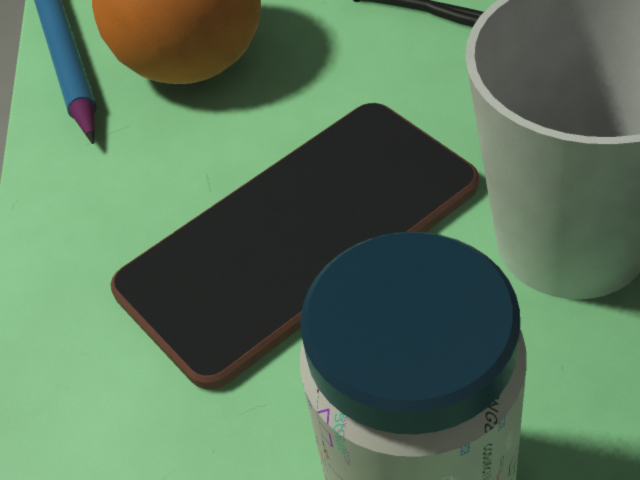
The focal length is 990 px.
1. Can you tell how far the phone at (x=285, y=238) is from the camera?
Approximately 16.0 in
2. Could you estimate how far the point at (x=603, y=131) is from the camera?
Approximately 15.4 in
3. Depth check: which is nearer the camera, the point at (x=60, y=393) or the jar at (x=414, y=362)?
The jar at (x=414, y=362)
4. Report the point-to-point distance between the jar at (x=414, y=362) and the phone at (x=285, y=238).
Approximately 6.7 in
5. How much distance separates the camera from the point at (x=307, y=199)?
Approximately 16.4 in
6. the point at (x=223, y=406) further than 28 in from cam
Nope
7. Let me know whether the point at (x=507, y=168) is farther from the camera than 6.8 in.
Yep
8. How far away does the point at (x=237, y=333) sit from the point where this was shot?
Approximately 14.9 in
